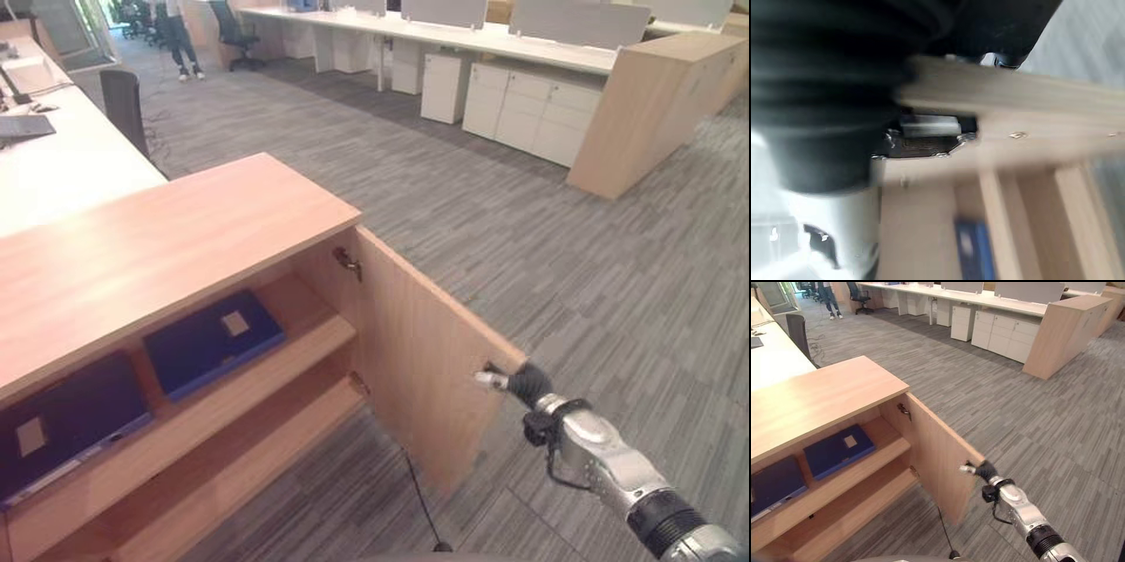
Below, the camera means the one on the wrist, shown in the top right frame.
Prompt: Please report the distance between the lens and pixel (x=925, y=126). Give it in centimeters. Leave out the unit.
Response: 6.8

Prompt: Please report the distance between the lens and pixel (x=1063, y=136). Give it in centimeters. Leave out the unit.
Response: 13.3

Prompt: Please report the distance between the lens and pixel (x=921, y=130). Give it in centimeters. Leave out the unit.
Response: 6.7

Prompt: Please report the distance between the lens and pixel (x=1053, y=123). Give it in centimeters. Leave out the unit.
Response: 9.4

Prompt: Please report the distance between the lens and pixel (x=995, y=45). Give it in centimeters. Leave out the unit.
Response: 6.6

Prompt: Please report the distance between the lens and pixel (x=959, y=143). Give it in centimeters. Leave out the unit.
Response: 8.4

